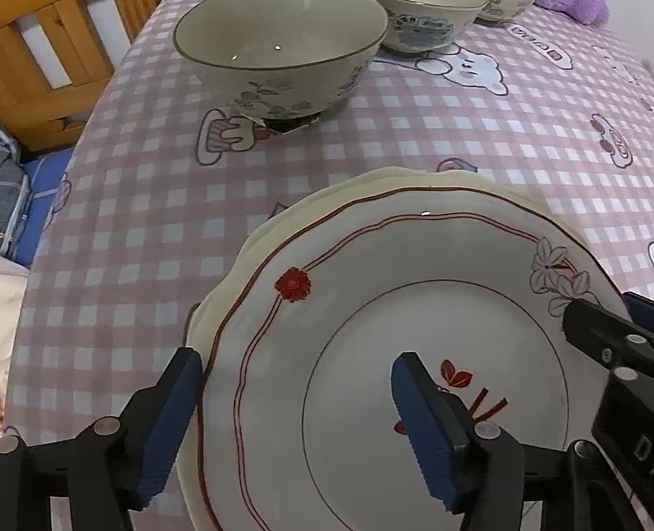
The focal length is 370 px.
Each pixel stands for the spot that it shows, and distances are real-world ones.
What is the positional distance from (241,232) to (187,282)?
3.9 cm

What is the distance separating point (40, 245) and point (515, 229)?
0.881 ft

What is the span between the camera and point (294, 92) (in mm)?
168

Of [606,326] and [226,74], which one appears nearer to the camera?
[606,326]

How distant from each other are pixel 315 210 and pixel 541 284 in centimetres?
10.3

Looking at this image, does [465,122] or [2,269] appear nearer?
[465,122]

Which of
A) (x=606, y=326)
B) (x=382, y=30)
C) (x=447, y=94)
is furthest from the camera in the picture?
(x=447, y=94)

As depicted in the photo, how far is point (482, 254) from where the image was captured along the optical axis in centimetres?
14.6

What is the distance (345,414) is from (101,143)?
0.242 metres

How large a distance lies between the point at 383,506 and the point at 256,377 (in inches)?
2.73

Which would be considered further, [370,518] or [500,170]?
[500,170]

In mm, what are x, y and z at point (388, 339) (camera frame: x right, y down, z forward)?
(25, 29, 142)

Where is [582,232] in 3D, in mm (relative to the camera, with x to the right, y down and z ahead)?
(172, -21, 202)

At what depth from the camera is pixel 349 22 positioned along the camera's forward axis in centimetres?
19.8

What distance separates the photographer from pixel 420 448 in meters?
0.084

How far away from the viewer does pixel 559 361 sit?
13.4 cm

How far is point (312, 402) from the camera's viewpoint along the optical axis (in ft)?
0.425

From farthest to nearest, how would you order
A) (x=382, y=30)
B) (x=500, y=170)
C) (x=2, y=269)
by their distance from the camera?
1. (x=2, y=269)
2. (x=500, y=170)
3. (x=382, y=30)

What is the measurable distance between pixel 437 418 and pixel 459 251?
8.4 cm

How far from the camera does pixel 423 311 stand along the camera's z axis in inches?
5.79

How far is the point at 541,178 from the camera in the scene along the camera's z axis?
219 mm

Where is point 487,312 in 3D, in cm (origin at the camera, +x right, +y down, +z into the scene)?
(7.0, 2.0, 14.8)

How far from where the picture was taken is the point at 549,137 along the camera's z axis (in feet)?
0.780
